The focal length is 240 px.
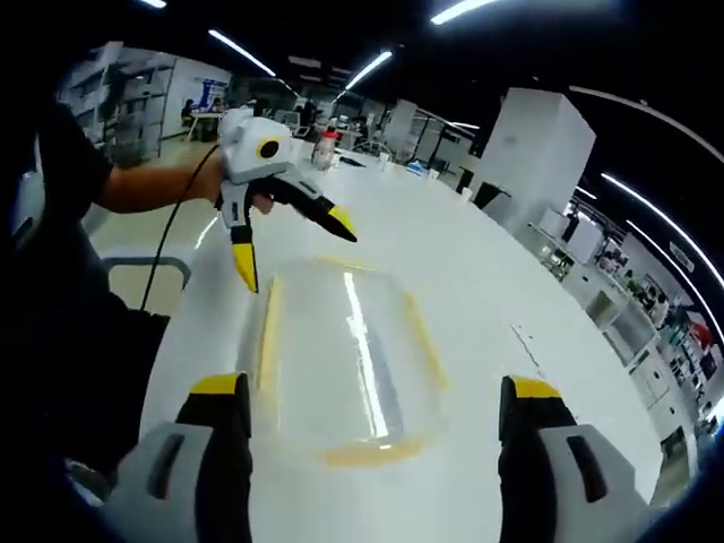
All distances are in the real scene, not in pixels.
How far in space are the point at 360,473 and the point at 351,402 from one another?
0.255 feet

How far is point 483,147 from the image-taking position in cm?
298.0

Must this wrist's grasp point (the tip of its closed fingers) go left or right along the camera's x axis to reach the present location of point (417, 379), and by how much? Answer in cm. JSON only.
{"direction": "right", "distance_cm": 4.1}

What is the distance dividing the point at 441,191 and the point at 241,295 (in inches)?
52.59

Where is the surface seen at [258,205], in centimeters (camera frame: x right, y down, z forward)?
(-15.3, -9.4, 27.9)

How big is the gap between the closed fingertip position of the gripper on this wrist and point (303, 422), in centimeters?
12.8

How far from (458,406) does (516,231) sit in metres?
2.865

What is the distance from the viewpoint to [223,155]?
0.651 feet

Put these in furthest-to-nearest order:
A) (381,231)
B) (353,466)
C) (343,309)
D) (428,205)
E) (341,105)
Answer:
(341,105)
(428,205)
(381,231)
(343,309)
(353,466)

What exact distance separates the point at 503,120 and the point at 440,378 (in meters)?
3.670

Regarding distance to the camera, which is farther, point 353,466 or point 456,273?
point 456,273

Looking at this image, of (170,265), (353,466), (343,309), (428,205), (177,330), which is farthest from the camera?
(428,205)

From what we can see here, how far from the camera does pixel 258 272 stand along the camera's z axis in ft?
1.069

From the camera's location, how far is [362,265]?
17.03 inches

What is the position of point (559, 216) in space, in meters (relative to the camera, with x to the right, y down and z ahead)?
(1.937, -0.631, 1.910)

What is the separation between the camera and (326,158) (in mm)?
880

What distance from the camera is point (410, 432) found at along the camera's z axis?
20.9cm

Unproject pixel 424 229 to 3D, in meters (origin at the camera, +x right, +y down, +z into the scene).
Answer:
(0.149, -0.142, 0.694)

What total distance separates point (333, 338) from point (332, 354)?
0.94 inches

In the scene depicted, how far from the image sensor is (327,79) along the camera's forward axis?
464.7 cm

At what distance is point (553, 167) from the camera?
210.1 cm

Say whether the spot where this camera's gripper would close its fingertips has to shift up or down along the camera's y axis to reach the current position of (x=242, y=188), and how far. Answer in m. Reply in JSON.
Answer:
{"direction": "up", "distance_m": 0.154}

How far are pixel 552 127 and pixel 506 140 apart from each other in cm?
77.6

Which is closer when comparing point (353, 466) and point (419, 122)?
point (353, 466)

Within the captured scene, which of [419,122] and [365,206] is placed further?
[419,122]

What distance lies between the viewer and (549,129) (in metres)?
1.855

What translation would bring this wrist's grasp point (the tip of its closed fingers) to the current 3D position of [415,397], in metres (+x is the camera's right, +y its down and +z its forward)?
(0.035, 0.083, 0.119)
